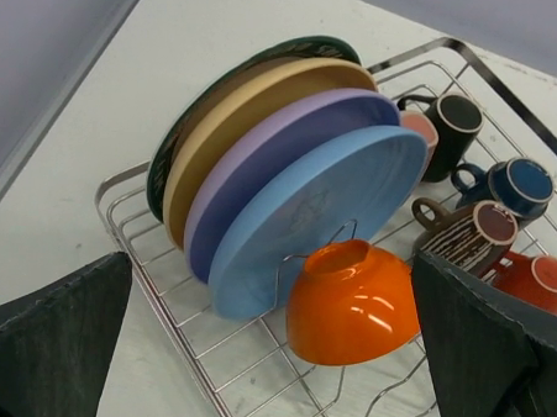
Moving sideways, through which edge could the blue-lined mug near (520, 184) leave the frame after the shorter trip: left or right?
right
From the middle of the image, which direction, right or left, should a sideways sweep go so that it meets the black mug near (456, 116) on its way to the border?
right
